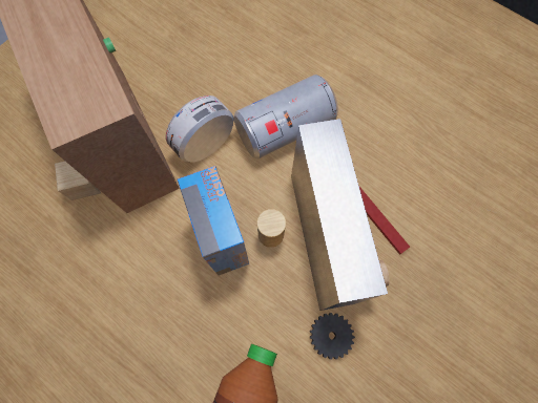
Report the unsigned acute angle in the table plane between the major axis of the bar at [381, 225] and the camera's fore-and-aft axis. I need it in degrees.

36

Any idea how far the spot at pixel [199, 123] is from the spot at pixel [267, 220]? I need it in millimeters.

136

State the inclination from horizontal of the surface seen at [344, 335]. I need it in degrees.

0

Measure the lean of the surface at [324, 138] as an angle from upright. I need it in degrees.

90

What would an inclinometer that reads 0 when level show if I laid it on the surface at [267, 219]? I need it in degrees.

0

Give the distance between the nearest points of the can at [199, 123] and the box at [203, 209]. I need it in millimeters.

60

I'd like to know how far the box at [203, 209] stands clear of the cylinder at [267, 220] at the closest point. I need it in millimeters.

21

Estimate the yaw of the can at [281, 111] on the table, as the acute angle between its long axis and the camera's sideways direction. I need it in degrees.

29

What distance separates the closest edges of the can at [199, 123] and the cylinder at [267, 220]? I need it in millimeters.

118

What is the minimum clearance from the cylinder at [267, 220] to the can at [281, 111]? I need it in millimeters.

78

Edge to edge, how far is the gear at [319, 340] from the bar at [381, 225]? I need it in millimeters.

105

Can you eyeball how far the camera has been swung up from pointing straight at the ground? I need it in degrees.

19

